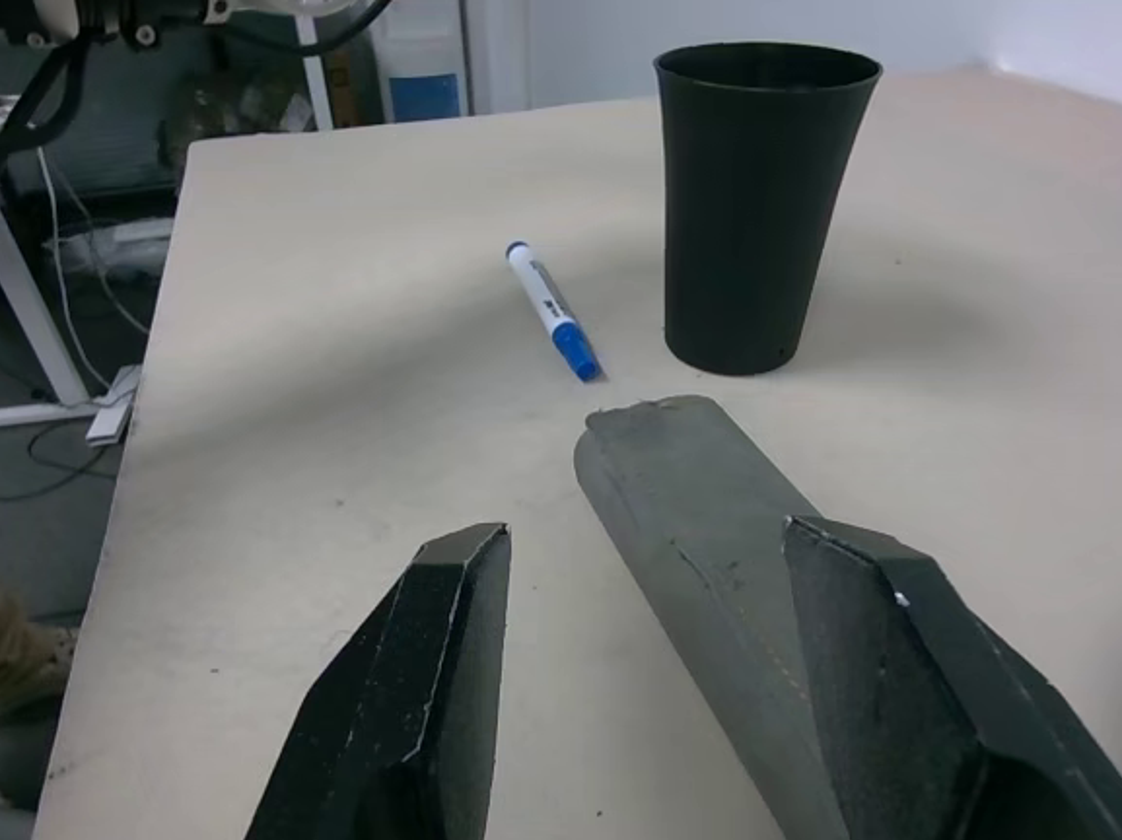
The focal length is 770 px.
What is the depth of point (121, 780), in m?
0.188
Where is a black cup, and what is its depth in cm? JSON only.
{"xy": [743, 209], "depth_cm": 27.3}
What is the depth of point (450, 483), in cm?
27.3
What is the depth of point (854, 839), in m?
0.080
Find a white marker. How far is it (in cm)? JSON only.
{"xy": [564, 331], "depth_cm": 33.2}
